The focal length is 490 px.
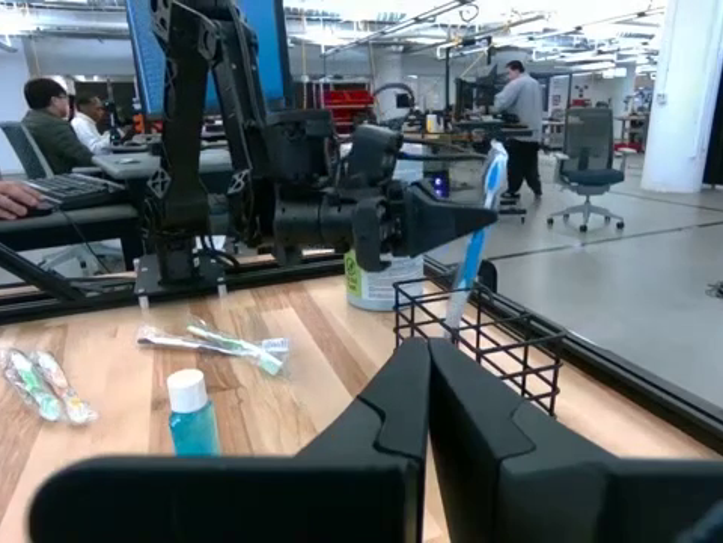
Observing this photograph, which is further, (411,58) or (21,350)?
(411,58)

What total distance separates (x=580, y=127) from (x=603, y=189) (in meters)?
0.579

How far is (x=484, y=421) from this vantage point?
6.6 cm

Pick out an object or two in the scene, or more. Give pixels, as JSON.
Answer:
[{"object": "plastic-wrapped toothbrush", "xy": [470, 264]}]

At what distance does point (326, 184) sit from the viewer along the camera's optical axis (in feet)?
1.542

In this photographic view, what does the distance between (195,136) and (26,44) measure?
5.424 meters

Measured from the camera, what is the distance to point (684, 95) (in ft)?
15.312

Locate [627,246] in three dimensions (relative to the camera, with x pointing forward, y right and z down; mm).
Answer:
(3760, 2106, -197)

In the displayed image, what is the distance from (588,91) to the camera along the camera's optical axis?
5344 millimetres

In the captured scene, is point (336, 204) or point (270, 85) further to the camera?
point (270, 85)

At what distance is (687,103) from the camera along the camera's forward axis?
467.4cm

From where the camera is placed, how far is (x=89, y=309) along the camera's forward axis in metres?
0.675

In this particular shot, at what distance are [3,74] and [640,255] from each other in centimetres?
583.1

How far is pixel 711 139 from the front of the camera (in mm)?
4924

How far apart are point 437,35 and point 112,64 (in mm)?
3326

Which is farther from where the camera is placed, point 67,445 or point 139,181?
point 139,181

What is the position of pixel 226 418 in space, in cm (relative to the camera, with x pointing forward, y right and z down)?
(42.8, -11.7, 12.8)

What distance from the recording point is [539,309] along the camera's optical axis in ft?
8.803
